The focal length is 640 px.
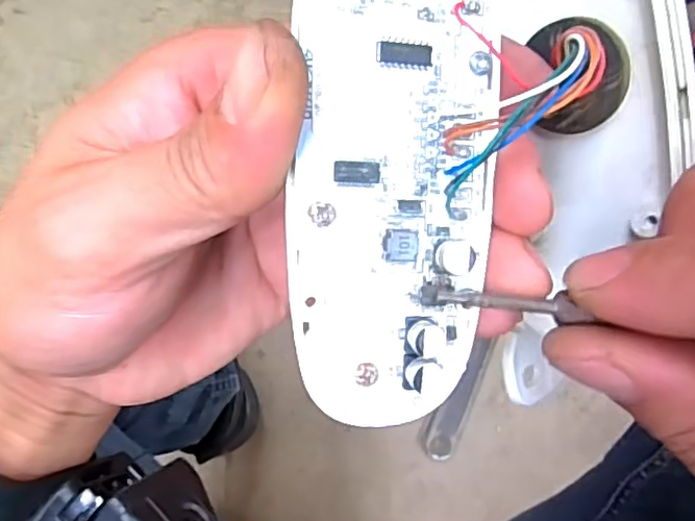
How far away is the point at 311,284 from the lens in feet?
0.40

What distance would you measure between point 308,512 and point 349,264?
24.77 inches

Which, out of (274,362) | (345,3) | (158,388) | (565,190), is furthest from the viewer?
(274,362)

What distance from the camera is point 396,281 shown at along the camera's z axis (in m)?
0.12

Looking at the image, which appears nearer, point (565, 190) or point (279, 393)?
point (565, 190)

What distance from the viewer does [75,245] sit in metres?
0.13

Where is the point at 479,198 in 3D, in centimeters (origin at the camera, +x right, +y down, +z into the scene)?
(2.6, -1.2, 12.6)

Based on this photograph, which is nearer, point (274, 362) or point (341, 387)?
point (341, 387)

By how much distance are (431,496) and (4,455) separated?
0.57m

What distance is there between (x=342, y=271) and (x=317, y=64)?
1.53 inches

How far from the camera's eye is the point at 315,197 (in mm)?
119

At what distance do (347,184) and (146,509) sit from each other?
12.0 cm

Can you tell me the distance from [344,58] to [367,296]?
0.04m

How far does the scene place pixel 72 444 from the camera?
19.0cm

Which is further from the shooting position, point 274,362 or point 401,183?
point 274,362

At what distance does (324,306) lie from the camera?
123mm

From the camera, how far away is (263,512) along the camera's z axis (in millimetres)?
690

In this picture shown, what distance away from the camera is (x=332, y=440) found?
696 mm

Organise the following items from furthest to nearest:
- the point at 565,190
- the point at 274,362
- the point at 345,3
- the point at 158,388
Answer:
the point at 274,362 → the point at 158,388 → the point at 565,190 → the point at 345,3

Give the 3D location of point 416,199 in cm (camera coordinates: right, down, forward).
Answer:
(1.3, -1.2, 12.3)

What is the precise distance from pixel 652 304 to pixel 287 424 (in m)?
0.62

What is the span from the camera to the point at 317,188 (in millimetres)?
119

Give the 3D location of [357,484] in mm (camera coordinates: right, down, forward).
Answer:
(11, 234, 695)
